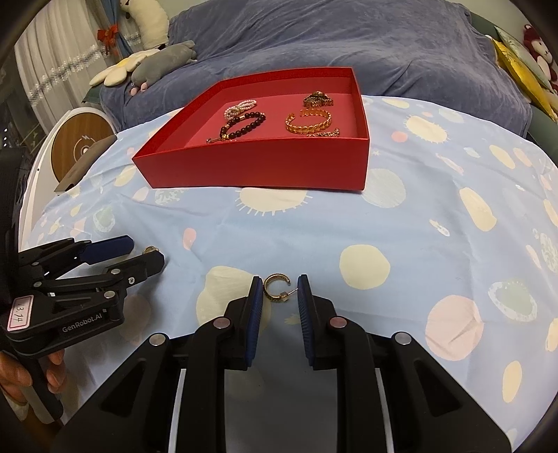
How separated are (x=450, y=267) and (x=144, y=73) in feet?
4.535

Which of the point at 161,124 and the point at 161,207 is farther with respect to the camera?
the point at 161,124

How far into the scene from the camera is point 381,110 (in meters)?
0.254

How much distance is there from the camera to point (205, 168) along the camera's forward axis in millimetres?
184

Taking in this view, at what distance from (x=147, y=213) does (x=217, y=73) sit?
789 mm

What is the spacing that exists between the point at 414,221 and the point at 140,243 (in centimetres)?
24.5

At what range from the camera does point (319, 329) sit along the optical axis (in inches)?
2.97

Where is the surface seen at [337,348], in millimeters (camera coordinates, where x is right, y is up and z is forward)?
(21, -44, 67)

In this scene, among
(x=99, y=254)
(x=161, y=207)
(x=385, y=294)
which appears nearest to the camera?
(x=385, y=294)

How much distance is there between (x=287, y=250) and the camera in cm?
15.0

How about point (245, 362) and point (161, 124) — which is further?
point (161, 124)

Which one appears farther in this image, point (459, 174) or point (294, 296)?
point (459, 174)

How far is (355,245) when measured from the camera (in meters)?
0.143

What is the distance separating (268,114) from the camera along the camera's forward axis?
286 mm

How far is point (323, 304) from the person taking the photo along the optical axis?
0.093 m

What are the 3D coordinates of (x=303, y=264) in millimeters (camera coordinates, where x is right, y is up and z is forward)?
(16, -26, 142)

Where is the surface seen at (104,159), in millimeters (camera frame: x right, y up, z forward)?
(-396, 153, 351)

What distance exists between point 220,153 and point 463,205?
0.218m

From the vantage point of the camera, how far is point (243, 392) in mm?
96

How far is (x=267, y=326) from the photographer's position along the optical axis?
0.120 metres

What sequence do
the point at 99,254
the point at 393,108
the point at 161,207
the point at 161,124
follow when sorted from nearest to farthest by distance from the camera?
the point at 99,254
the point at 161,207
the point at 393,108
the point at 161,124

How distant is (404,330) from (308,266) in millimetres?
77

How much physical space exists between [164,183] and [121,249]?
9.1 centimetres
